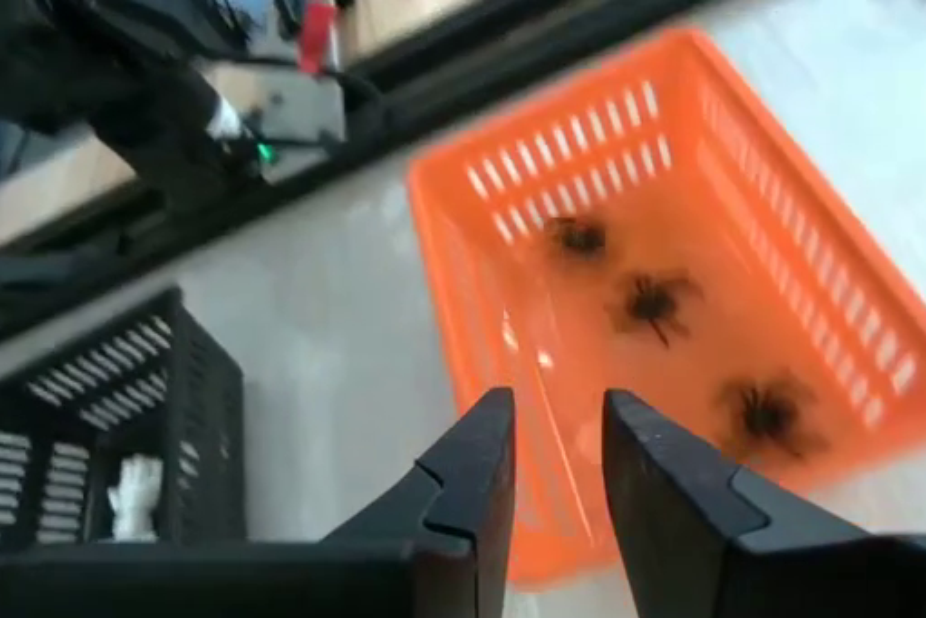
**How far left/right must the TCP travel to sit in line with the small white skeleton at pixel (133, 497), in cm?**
left: 17.2

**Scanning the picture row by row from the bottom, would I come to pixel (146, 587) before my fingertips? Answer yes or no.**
Yes

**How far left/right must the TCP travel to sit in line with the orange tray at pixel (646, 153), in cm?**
right: 4.1

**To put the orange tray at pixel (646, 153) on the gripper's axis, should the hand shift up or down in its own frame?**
up

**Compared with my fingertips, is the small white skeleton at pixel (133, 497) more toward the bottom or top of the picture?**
Bottom

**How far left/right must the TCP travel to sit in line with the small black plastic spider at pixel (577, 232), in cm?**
right: 1.5

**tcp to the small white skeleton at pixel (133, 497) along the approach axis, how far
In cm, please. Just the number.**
11.1

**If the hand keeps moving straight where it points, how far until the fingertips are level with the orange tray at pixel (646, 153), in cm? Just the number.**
14.2

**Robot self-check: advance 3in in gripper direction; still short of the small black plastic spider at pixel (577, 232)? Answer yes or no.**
Yes

